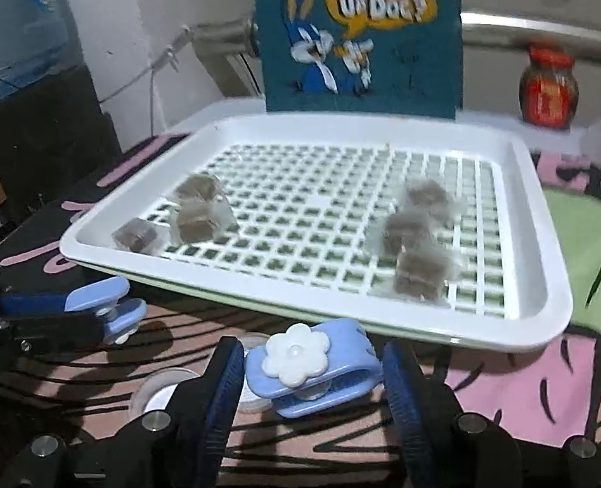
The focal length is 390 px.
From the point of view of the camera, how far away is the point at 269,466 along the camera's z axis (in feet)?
0.466

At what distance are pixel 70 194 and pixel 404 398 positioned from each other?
428 millimetres

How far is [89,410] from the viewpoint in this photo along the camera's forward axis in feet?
0.552

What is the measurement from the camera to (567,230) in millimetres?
241

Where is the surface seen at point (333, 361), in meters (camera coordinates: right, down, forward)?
(0.010, 0.035, 0.112)

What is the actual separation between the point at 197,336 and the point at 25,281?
185 mm

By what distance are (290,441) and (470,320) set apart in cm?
9.2

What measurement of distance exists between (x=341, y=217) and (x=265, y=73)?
1.043 feet

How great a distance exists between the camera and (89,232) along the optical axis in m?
0.259

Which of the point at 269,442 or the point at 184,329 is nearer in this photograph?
the point at 269,442

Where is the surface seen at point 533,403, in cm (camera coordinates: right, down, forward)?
(10.6, 7.3, 14.4)

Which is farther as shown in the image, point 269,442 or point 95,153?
point 95,153

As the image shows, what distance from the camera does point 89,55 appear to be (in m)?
0.535

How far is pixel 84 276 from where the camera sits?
10.39 inches

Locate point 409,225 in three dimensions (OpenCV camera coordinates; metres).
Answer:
(0.063, -0.011, 0.218)

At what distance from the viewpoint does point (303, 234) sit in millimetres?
258

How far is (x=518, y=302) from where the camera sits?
0.599 feet

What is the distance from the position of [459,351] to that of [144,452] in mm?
157

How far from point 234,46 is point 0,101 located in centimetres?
37.6

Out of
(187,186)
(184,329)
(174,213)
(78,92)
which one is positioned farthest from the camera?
(78,92)

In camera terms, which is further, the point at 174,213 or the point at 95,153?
the point at 95,153

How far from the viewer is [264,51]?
473mm

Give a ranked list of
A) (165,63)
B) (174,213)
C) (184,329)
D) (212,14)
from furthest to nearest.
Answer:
1. (212,14)
2. (165,63)
3. (174,213)
4. (184,329)
